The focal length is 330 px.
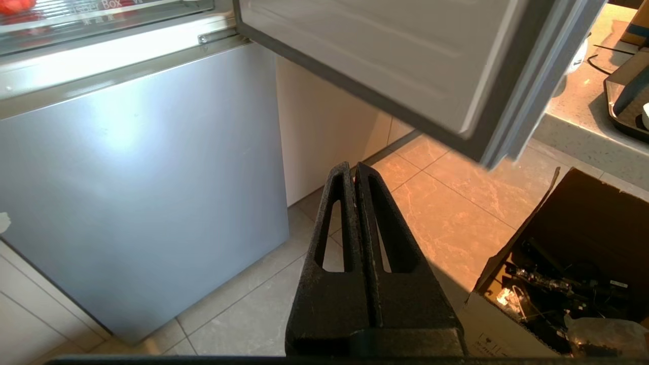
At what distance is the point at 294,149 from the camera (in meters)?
1.11

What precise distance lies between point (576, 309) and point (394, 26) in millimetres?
1077

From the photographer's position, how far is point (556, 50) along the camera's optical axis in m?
0.33

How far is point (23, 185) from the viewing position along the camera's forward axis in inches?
22.10

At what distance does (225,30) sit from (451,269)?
1.05 meters

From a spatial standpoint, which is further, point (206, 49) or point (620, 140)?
point (206, 49)

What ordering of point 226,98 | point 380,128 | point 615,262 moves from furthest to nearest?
1. point 380,128
2. point 615,262
3. point 226,98

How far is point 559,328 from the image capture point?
1002 mm

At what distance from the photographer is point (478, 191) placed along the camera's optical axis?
146.0cm

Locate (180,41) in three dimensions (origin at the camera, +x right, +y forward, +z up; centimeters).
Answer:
(-29.8, 66.8, 29.2)

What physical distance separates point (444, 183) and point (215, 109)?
3.646 ft

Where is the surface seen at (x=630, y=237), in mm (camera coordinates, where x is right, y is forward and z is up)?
(893, 956, -158)

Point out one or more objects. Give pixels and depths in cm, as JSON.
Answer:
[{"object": "tiled floor", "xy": [446, 223], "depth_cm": 133.2}]

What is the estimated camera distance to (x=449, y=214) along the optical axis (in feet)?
4.50

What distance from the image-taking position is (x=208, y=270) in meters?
1.03

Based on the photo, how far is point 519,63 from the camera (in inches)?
13.54

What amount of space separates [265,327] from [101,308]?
460mm

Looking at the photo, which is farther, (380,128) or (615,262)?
(380,128)
